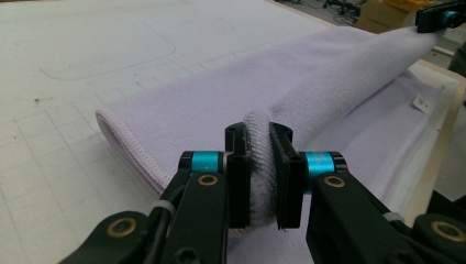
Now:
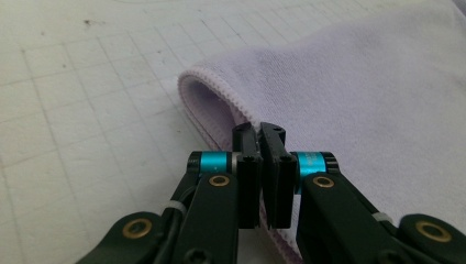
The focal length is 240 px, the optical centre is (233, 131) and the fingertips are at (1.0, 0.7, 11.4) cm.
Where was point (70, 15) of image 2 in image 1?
[22, 97]
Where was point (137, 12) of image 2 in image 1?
[81, 85]
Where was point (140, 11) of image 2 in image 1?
[83, 84]
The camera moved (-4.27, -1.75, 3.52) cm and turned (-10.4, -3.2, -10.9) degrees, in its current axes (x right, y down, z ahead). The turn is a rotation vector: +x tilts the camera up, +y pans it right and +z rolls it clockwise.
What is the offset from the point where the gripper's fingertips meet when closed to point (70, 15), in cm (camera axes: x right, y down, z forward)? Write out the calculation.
Match in image 1: (22, 97)
Lens distortion: small
Without the rotation = (22, 97) rotated by (10.4, 3.2, 10.9) degrees = (48, 14)
Shift in x = 48 - 70 = -22 px
Pixels from centre = 48 - 233 = -185 px
Depth = (focal length · move right - pixels from centre · move ahead) / shift = (240 · (-4.27) - (-185) · 3.52) / (-22) = (-1024.8 - (-651.2)) / (-22) = -373.6 / (-22) = 17.0 cm
Right of the camera = (x - centre x) · depth / focal length = (70 - 233) · 17.0 / 240 = -11.5 cm
Down from the camera = (y - centre y) · depth / focal length = (15 - 131) · 17.0 / 240 = -8.2 cm
From the fingertips = (right, down, depth) - fingertips = (-11.5, -8.2, 17.0) - (1.0, 0.7, 11.4) = (-12.5, -8.9, 5.6) cm
If I closed now, would that point be between the fingertips? no
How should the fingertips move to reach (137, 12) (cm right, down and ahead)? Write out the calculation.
Match in image 1: (81, 85)
Lens distortion: small
Without the rotation = (81, 85) rotated by (10.4, 3.2, 10.9) degrees = (106, 12)
Shift in x = 106 - 137 = -31 px
Pixels from centre = 106 - 233 = -127 px
Depth = (focal length · move right - pixels from centre · move ahead) / shift = (240 · (-4.27) - (-127) · 3.52) / (-31) = (-1024.8 - (-447.04)) / (-31) = -577.76 / (-31) = 18.6 cm
Right of the camera = (x - centre x) · depth / focal length = (137 - 233) · 18.6 / 240 = -7.4 cm
Down from the camera = (y - centre y) · depth / focal length = (12 - 131) · 18.6 / 240 = -9.2 cm
From the fingertips = (right, down, depth) - fingertips = (-7.4, -9.2, 18.6) - (1.0, 0.7, 11.4) = (-8.4, -9.9, 7.2) cm
If I closed now, would that point be between the fingertips? no
